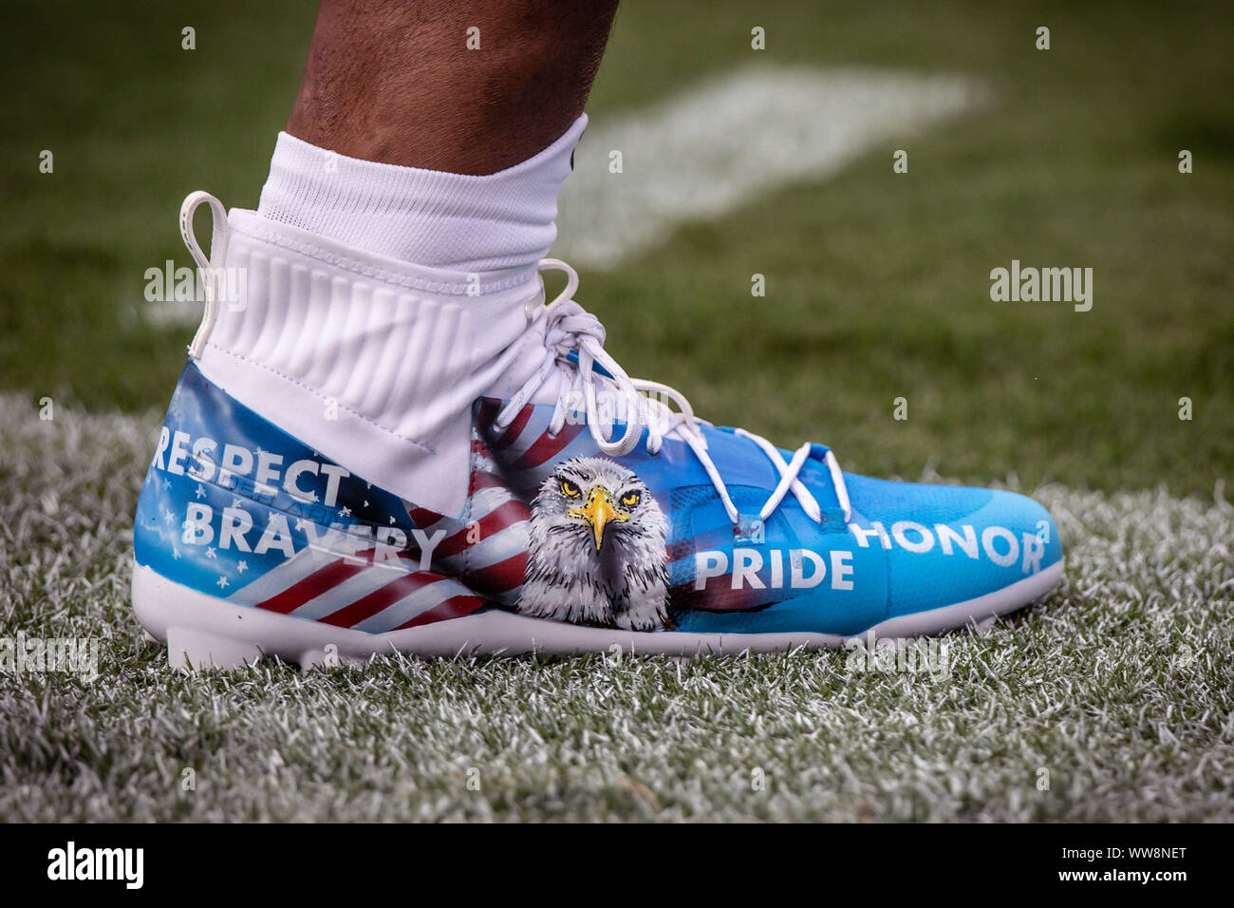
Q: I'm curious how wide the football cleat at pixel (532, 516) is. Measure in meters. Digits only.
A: 0.130
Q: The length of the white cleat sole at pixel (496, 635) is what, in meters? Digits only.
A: 0.304
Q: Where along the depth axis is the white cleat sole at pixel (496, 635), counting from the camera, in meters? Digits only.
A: 0.583
